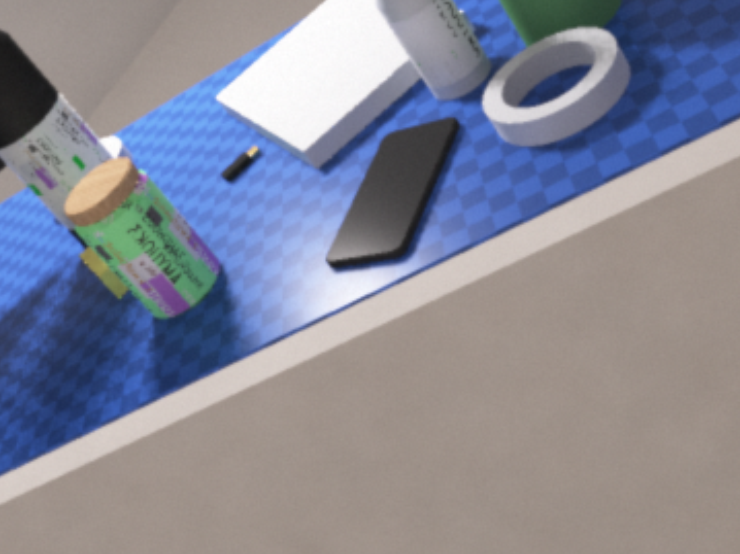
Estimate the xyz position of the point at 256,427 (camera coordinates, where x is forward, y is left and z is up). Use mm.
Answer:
(489, 50, -67)

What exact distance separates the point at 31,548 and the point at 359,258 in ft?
1.278

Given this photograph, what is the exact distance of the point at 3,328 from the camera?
112.9cm

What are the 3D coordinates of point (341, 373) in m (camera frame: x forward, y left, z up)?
(0.472, 0.013, -0.041)

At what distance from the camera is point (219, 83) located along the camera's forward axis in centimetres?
127.7

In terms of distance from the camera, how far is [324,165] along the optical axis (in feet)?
3.291

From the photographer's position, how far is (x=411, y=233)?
0.847 metres

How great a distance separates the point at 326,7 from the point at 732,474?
803mm

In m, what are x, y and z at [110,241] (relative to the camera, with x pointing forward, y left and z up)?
(0.894, 0.214, 0.028)

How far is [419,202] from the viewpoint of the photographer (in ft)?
2.838

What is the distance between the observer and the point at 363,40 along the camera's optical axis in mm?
1087

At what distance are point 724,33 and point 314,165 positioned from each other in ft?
1.166

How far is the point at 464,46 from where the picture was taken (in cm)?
93.9

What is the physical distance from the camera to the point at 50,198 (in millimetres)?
1079

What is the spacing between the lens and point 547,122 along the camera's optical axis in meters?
0.831
